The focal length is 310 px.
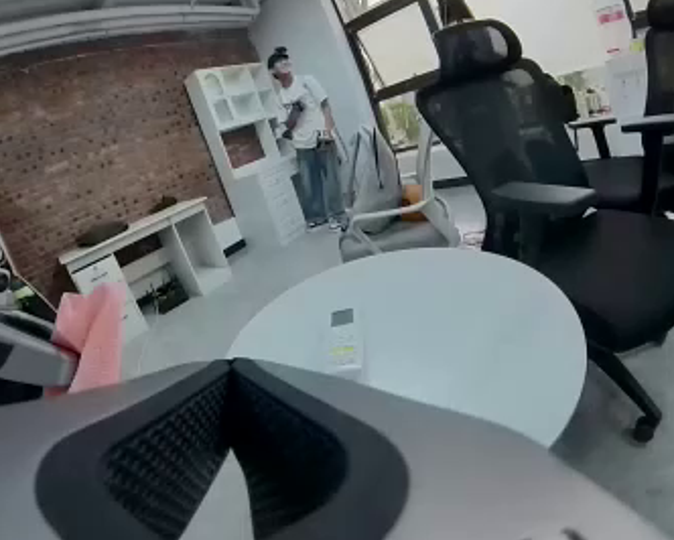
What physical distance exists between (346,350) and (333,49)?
3655mm

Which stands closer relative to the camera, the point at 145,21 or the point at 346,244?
the point at 346,244

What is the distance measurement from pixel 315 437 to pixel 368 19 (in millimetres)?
3967

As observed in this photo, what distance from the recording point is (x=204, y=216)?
7.731 ft

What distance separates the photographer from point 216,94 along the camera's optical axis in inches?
104.26

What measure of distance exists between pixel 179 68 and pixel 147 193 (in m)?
1.469

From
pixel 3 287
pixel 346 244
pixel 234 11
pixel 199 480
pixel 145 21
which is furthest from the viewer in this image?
pixel 234 11

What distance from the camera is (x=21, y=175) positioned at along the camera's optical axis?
56.53 inches

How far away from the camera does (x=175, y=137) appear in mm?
2521

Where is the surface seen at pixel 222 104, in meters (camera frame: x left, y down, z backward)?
(1.137, -1.742, -2.736)

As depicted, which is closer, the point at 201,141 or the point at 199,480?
the point at 199,480

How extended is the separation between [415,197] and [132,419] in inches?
52.30

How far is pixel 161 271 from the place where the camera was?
2401 mm

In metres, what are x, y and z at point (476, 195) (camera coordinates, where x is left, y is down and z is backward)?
(-1.324, -0.646, -2.867)

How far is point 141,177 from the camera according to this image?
2.282 m

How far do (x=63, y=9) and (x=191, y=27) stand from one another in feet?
4.640

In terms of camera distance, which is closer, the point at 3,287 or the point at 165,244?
the point at 3,287

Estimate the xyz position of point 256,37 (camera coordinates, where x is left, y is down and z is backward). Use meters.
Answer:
(0.881, -3.038, -3.198)

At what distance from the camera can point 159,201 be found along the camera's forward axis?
245.8cm

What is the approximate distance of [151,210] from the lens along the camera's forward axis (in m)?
2.403

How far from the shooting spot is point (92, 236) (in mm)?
1681

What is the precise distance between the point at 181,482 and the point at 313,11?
404.8cm

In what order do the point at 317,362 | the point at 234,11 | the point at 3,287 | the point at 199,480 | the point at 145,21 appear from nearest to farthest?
the point at 199,480 → the point at 3,287 → the point at 317,362 → the point at 145,21 → the point at 234,11
